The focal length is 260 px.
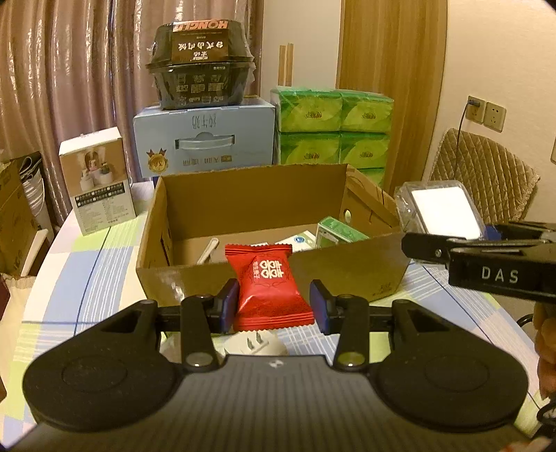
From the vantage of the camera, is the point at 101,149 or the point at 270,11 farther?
the point at 270,11

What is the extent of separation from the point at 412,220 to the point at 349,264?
0.372 ft

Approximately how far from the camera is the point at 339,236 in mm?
356

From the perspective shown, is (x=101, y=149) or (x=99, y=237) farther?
(x=99, y=237)

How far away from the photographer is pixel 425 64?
0.706m

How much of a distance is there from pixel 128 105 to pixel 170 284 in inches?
53.11

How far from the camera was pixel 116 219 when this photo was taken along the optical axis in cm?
47.5

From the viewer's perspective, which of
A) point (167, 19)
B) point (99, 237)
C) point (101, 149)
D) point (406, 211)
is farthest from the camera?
point (167, 19)

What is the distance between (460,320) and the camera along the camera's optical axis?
312 millimetres

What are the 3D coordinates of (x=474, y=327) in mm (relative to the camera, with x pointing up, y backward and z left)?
(-166, -297, -313)

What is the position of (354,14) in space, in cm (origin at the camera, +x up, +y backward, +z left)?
(60.7, -55.2, -22.8)

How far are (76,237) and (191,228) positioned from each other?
0.901ft

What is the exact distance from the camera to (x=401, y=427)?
35 mm

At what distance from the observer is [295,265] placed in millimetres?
258

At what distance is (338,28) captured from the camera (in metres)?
0.581

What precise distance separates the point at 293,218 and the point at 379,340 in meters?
0.276

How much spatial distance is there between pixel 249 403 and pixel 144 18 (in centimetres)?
157.3

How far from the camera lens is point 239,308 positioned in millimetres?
134

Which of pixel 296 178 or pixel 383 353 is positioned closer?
pixel 383 353

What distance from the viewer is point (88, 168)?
15.27 inches

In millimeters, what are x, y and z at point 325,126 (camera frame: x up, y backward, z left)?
(196, -498, -99)

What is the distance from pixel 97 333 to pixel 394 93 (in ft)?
3.090

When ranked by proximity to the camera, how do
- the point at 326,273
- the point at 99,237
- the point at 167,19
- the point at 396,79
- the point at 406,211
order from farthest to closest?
the point at 167,19 > the point at 396,79 > the point at 99,237 > the point at 326,273 > the point at 406,211
